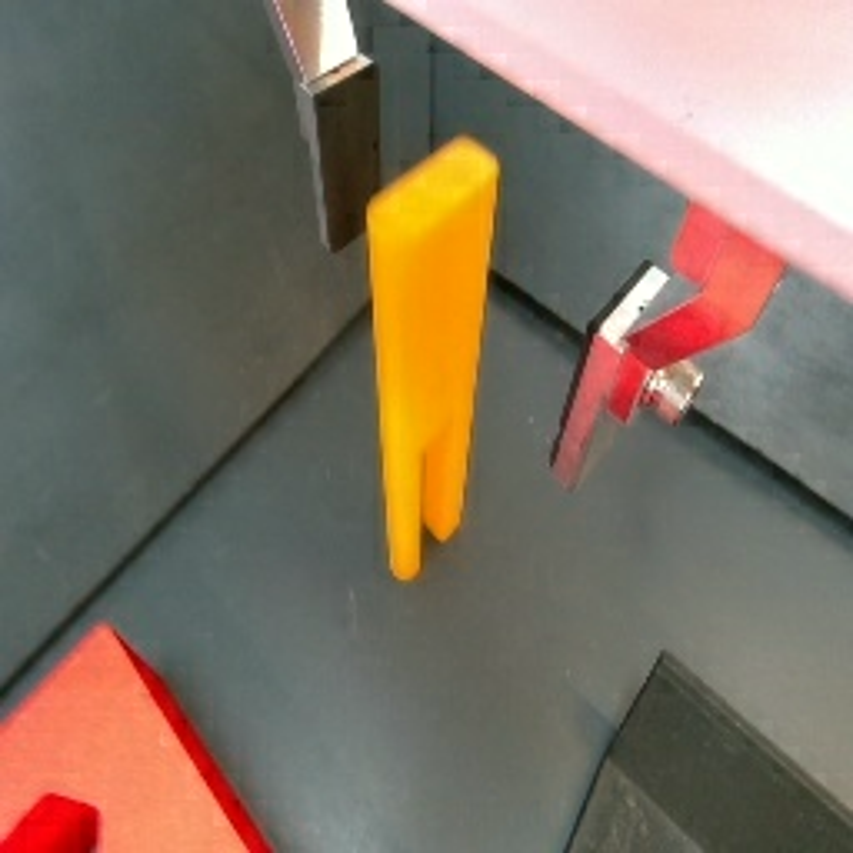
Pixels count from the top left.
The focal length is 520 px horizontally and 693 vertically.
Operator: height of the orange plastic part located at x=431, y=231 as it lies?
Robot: 15.3 cm
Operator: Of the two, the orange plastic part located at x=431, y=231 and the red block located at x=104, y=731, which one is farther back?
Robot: the red block
